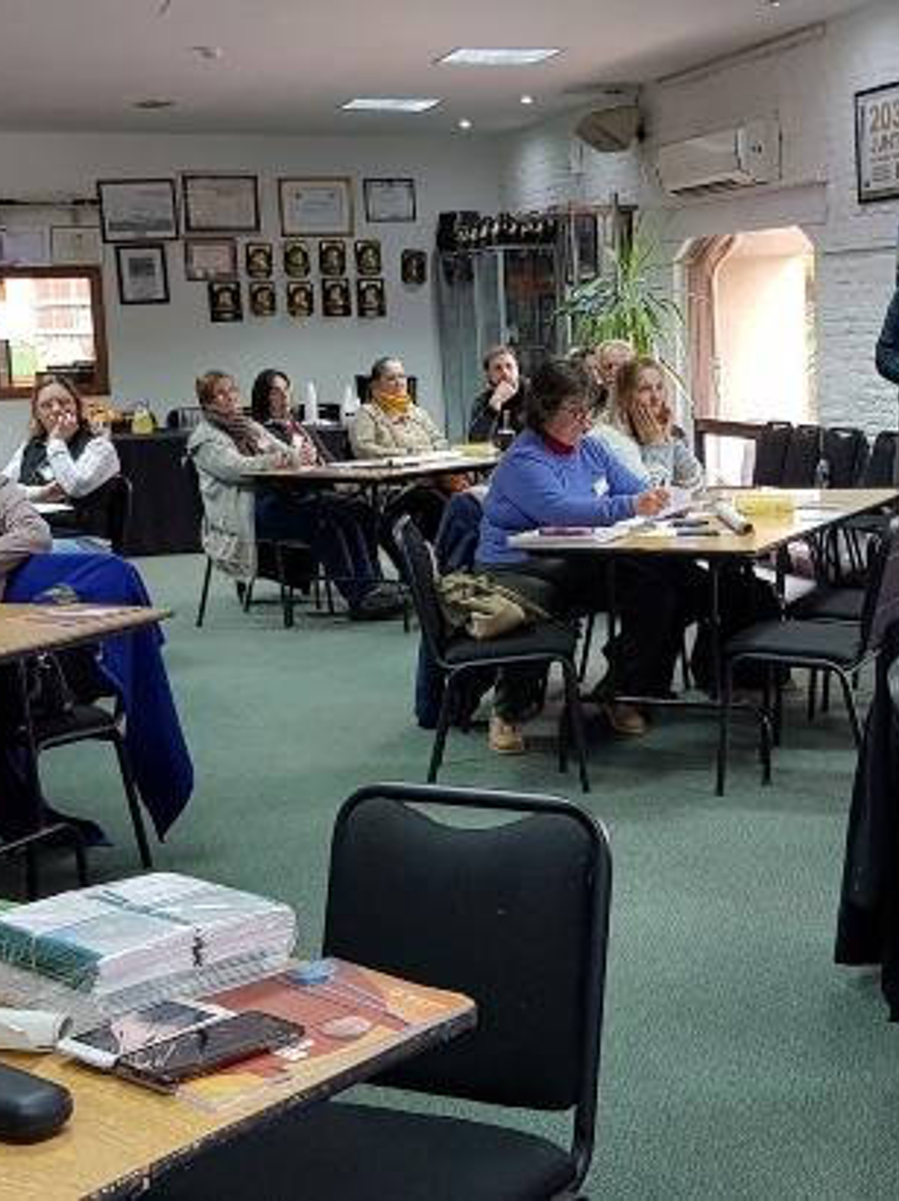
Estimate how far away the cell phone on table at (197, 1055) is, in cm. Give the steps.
Edge pixels: (125, 1077), (290, 1021)
Actual size ≈ 16.8 cm
Size in the image = √((290 - 125)² + (1077 - 1021)²) = 174 px
Focal length ≈ 1920 px
Depth = focal length × actual size / size in the image = 1920 × 16.8 / 174 = 185.4 cm
